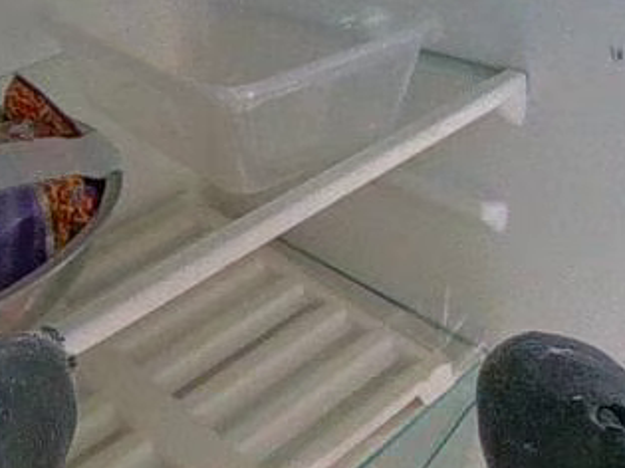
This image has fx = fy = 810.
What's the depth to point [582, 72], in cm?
38.8 cm

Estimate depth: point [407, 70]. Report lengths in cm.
33.7 cm

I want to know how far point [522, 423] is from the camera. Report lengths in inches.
3.6 in

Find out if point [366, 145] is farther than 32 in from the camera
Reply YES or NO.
NO

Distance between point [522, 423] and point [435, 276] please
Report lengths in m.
0.420 m

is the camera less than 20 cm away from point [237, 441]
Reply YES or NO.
NO

